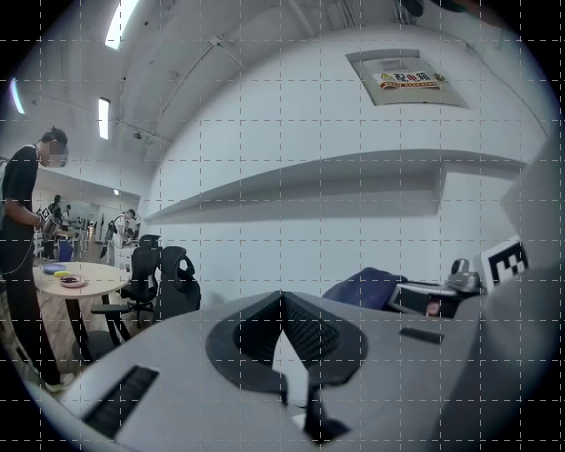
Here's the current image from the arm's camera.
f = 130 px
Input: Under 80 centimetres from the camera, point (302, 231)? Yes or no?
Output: yes
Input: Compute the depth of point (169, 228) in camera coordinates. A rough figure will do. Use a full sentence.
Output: Along the camera's viewing axis, point (169, 228) is 151 centimetres out.
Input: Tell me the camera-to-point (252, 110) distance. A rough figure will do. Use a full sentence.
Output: Relative to the camera, point (252, 110) sits at a depth of 64 centimetres.
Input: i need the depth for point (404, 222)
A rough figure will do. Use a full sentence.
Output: The estimated depth of point (404, 222) from the camera is 36 centimetres.
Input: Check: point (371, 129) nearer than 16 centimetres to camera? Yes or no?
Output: no
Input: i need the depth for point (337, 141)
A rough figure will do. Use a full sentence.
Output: The camera sees point (337, 141) at a depth of 36 centimetres.
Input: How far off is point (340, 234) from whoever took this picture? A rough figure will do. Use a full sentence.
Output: The estimated depth of point (340, 234) from the camera is 48 centimetres.
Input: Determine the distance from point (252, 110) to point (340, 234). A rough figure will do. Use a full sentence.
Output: distance from point (252, 110) to point (340, 234) is roughly 84 centimetres
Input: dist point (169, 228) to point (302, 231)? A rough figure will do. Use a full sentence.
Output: In the real scene, point (169, 228) and point (302, 231) are separated by 190 centimetres, point to point.
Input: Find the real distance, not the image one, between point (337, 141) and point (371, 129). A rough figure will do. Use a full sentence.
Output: The straight-line distance between point (337, 141) and point (371, 129) is 11 centimetres.
